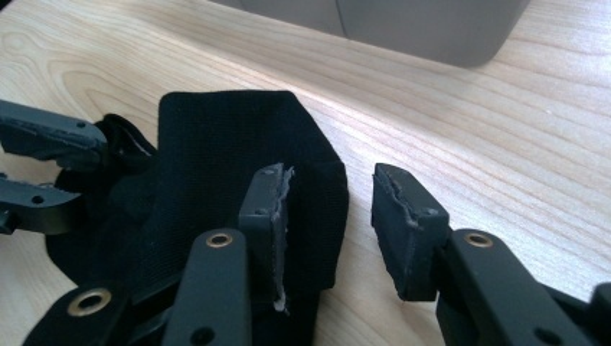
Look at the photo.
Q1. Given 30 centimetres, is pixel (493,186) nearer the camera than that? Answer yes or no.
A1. yes

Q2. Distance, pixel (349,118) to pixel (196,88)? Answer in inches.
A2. 3.8 inches

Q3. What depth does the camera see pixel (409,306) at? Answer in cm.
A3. 10.8 centimetres

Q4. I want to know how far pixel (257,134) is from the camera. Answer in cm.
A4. 11.6 centimetres

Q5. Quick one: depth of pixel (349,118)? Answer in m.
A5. 0.146 metres

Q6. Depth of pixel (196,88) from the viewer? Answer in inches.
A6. 7.3 inches

